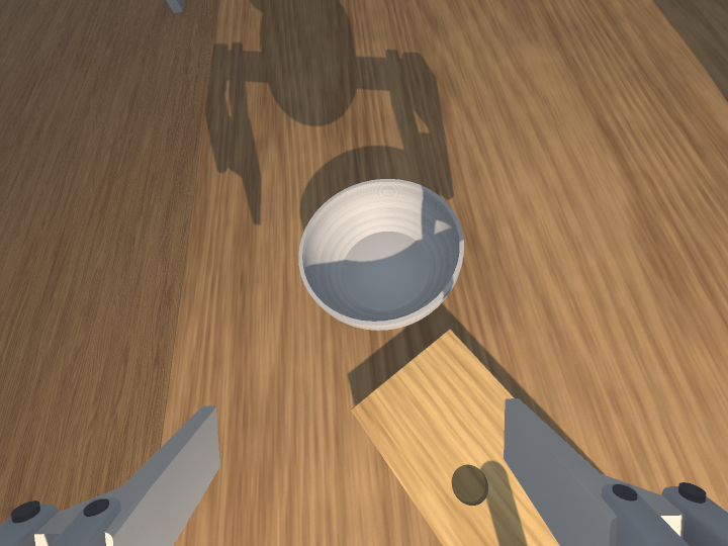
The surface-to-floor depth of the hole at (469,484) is 13 mm.
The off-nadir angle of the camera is 27 degrees.
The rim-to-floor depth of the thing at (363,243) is 36 mm.
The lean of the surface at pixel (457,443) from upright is 90 degrees.
